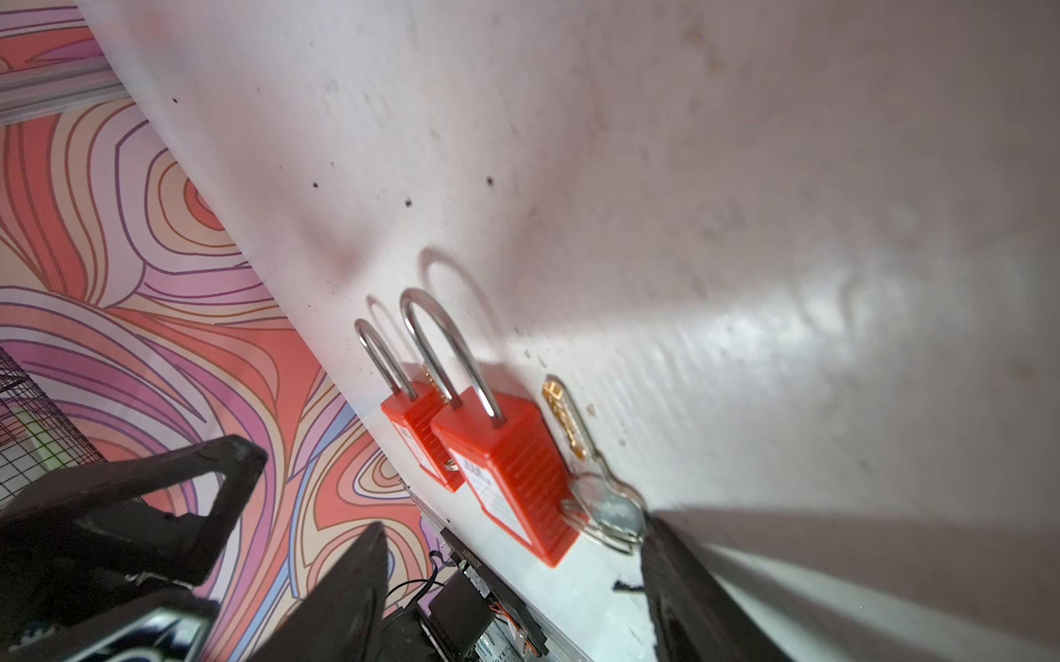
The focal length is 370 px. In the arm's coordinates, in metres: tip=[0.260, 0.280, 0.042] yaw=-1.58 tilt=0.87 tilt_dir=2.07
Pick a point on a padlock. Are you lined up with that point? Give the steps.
Padlock: at (491, 431)
Going straight down, the gripper lands at: (573, 463)
Error right in the picture ≈ -0.021 m
Error up in the picture ≈ 0.007 m
Picture right, in the arm's axes = (cos(yaw), sin(yaw)) = (cos(-1.58), sin(-1.58)) = (-0.009, -1.000)
Picture up, in the arm's axes = (-sin(yaw), cos(yaw)) = (1.000, -0.009)
Move = error right × picture right + error up × picture up = -0.021 × (-0.009, -1.000) + 0.007 × (1.000, -0.009) = (0.007, 0.021) m
Goal = tip + move = (0.260, 0.280) + (0.007, 0.021) = (0.267, 0.301) m
Distance to move = √(0.007² + 0.021²) = 0.022 m
Lined up (within 0.02 m)? 0.022 ≥ 0.02, so no
